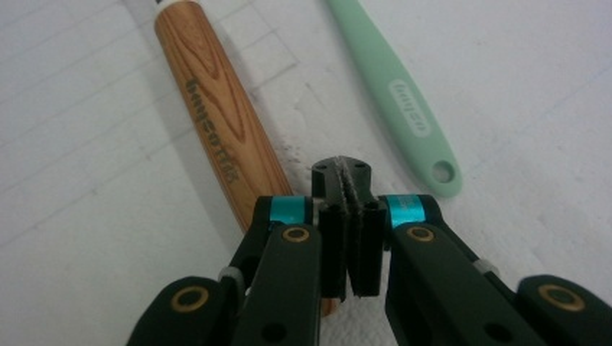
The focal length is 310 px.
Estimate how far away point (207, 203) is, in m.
0.116
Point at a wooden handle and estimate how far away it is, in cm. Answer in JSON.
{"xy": [243, 159], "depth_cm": 11.1}
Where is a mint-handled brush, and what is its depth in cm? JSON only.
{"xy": [404, 110], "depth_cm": 11.4}
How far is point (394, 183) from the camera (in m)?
0.114
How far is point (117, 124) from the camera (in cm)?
12.7
